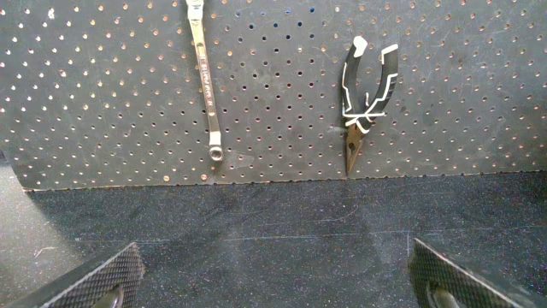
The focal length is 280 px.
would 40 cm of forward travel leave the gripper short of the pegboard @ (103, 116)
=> No
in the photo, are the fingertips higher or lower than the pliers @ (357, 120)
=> Lower
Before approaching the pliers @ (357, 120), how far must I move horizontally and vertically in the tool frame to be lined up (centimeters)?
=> Right by 8.5 cm, down by 2.9 cm
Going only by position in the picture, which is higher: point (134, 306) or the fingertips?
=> The fingertips
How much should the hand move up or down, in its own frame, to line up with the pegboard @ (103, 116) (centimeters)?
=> Down by 3.5 cm
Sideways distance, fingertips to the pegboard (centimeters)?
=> Left by 21.8 cm
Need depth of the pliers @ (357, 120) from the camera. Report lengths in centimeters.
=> 30.9 cm
